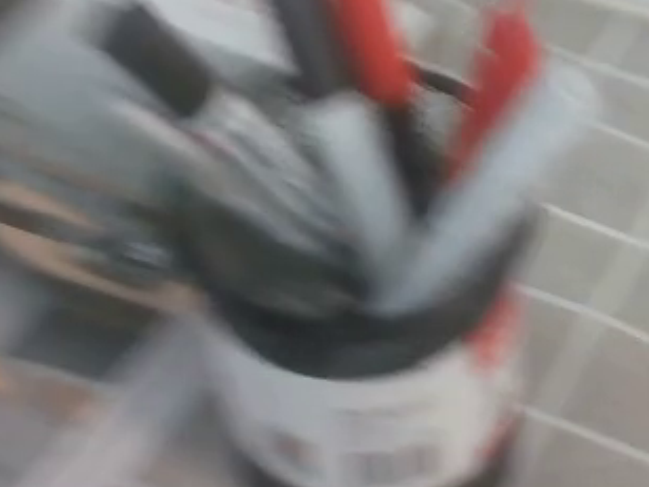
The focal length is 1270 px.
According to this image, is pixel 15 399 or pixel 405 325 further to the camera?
pixel 15 399

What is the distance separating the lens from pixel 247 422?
1.071 feet

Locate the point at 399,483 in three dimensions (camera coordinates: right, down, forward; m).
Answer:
(0.019, 0.060, 0.321)

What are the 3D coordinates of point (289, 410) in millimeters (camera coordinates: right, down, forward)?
(-8, 39, 306)

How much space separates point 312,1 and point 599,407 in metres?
0.148

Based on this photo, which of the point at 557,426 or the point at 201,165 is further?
the point at 557,426

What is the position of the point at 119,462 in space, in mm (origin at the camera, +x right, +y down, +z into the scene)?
(-57, 61, 367)

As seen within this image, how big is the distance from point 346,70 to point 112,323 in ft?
0.381

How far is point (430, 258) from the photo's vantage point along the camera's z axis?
0.957 feet

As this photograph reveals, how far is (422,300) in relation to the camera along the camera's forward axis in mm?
294

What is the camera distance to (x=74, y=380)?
36.9 centimetres

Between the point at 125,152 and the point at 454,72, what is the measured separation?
0.407ft

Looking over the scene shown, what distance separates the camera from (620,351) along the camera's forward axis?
380mm

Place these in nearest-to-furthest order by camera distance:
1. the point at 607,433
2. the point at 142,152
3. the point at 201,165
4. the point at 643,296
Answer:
the point at 201,165, the point at 607,433, the point at 643,296, the point at 142,152

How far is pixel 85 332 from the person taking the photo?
0.379 meters

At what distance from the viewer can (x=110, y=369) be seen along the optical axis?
1.216ft

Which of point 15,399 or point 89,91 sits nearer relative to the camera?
point 15,399

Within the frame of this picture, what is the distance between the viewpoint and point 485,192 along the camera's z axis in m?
0.278

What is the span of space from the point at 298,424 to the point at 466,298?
58 millimetres

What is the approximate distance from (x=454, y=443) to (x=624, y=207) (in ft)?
0.445

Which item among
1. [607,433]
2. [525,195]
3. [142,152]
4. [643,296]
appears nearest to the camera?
[525,195]

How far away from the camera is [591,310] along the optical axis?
39.1cm

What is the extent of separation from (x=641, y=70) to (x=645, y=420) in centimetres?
15.3
